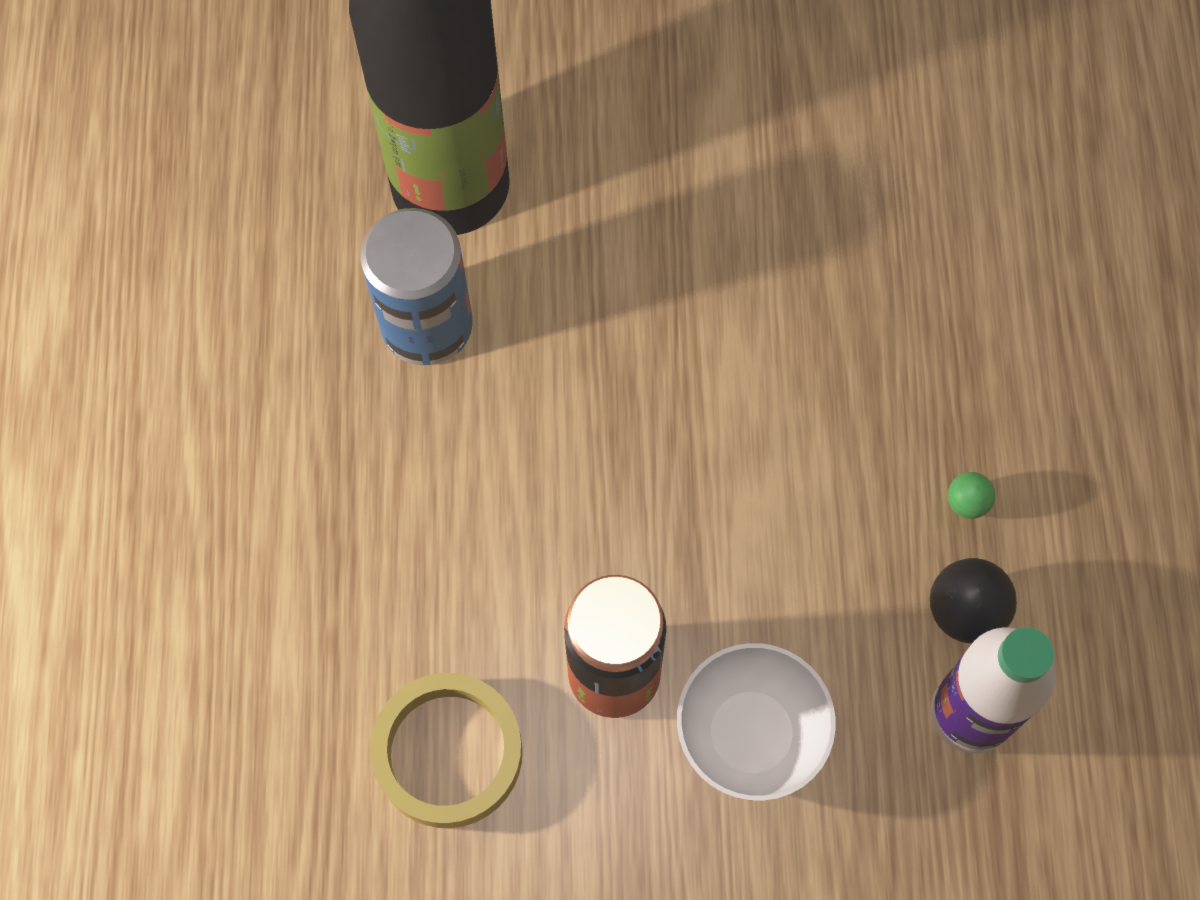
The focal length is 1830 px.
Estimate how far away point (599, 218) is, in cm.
133.8
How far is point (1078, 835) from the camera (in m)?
1.187
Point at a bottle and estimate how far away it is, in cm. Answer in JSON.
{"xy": [994, 689], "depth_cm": 108.1}
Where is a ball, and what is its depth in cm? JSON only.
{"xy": [972, 599], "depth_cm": 118.3}
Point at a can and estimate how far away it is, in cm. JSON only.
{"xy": [417, 285], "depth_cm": 118.6}
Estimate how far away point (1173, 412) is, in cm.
128.5
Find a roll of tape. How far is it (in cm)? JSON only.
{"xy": [412, 701], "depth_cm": 119.6}
